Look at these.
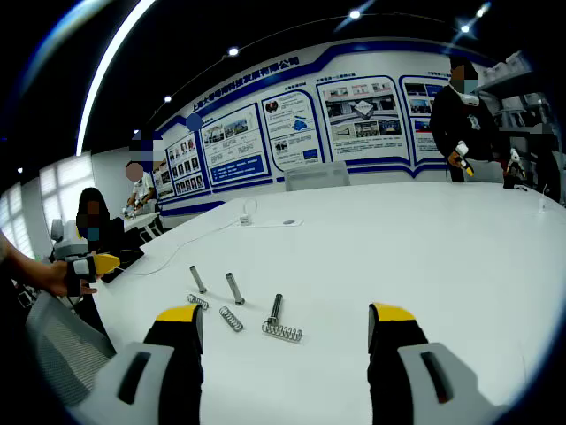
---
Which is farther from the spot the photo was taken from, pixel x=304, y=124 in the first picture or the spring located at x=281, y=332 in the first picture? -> pixel x=304, y=124 in the first picture
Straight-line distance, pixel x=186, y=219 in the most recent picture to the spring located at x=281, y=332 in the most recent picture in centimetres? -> ~409.0cm
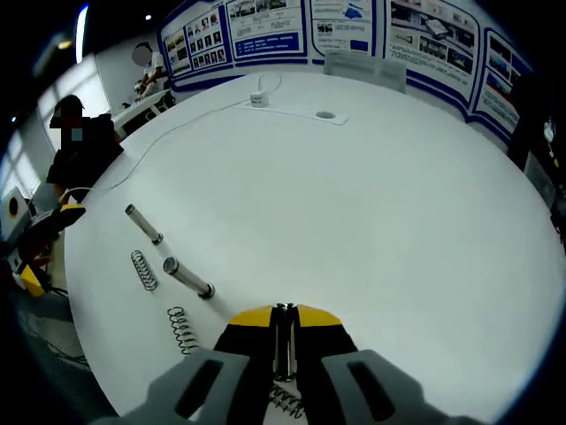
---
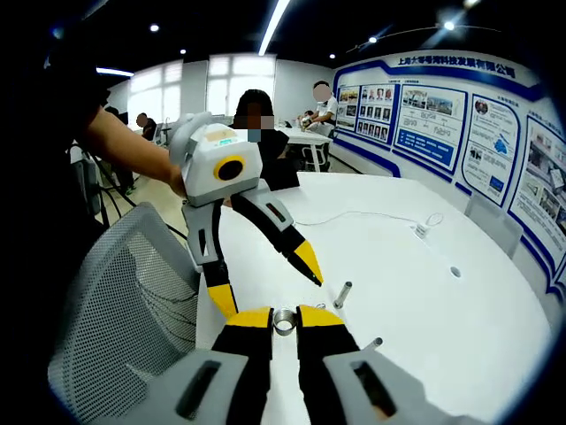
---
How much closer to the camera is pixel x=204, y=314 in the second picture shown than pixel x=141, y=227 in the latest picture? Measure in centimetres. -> 8.5cm
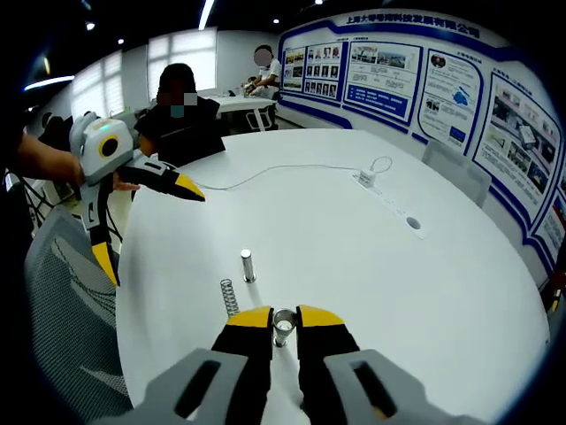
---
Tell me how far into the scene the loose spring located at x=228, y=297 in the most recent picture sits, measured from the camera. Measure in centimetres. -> ~21.4cm
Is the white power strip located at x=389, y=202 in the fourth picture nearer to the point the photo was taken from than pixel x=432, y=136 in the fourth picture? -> yes
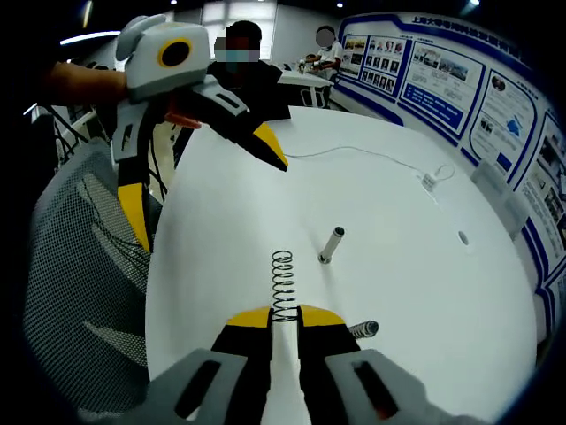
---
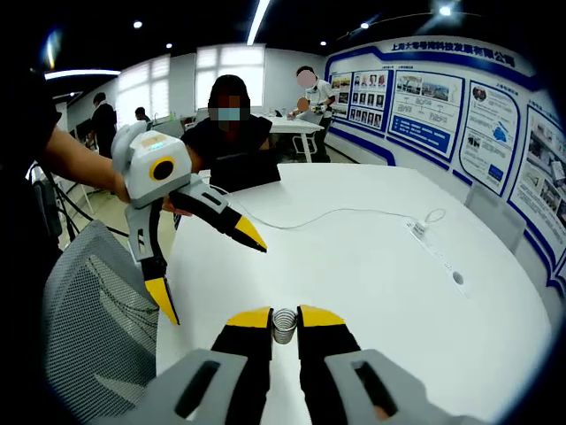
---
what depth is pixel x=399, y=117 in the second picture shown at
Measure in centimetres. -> ~36.0cm
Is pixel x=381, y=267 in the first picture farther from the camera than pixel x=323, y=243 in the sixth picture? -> no
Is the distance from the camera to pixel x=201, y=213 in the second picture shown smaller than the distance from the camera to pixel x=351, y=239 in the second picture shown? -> no
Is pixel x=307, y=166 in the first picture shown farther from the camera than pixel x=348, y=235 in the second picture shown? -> yes
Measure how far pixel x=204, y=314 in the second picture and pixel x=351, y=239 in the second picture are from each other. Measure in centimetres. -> ~14.9cm
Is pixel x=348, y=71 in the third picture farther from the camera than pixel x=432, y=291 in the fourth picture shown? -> yes
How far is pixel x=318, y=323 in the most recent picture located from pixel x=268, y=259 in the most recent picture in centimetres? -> ~25.8cm
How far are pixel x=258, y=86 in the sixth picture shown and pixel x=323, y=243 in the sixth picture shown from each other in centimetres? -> ~445.3cm
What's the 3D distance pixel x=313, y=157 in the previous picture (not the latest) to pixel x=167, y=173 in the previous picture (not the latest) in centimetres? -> ~162.6cm
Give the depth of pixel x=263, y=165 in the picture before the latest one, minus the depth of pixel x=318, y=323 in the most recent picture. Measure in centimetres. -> 26.6cm
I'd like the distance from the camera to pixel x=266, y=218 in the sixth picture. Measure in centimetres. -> ~43.7cm
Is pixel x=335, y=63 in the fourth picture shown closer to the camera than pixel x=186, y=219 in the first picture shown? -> yes
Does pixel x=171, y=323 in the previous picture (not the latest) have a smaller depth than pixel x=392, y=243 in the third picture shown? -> yes
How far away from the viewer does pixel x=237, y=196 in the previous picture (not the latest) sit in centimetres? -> ~28.3cm
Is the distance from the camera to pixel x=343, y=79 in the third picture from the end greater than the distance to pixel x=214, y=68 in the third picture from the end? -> no
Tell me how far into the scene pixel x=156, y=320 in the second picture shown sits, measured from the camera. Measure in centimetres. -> ~12.5cm
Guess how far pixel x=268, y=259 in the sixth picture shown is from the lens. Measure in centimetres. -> ~33.1cm
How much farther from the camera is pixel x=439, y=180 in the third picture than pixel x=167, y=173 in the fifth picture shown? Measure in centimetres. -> 24.9cm
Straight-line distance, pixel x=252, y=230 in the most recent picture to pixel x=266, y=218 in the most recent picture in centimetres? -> ~22.6cm
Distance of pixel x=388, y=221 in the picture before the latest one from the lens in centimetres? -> ~28.6cm
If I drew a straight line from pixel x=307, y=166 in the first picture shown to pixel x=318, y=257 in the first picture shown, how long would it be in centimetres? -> ~95.6cm
